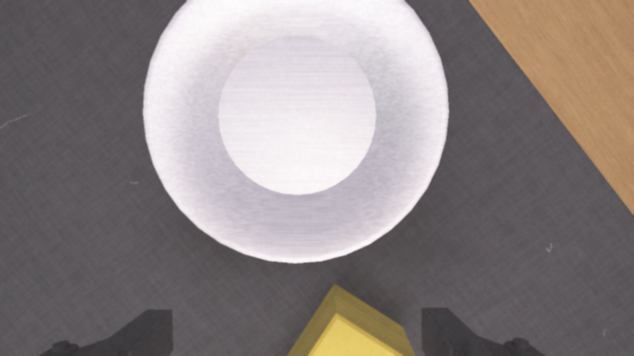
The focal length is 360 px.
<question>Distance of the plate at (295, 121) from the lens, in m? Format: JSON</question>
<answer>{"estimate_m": 0.195}</answer>
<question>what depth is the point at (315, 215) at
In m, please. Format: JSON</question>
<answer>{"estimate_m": 0.192}</answer>
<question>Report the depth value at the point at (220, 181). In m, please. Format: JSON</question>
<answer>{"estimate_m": 0.193}</answer>
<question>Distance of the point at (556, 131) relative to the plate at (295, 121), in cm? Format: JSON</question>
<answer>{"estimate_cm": 14.1}</answer>
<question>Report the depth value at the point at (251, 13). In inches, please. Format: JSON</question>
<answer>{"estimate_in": 7.3}</answer>
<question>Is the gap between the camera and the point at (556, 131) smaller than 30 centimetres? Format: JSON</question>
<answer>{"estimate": true}</answer>
